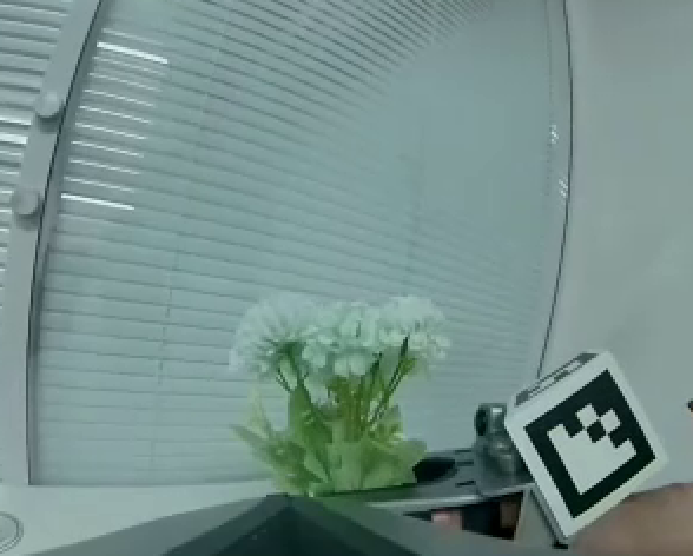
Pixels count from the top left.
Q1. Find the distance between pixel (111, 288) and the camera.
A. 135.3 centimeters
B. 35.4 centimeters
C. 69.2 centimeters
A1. B.

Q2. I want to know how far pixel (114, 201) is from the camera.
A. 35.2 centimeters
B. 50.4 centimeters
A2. A.

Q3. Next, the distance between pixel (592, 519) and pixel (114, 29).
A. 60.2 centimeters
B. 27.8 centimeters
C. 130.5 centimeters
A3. A.

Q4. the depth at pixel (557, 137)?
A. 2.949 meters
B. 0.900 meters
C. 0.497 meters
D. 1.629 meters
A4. B.

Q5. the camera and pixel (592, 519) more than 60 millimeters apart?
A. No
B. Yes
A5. B.

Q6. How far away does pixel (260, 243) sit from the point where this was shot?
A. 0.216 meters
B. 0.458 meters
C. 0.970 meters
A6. B.

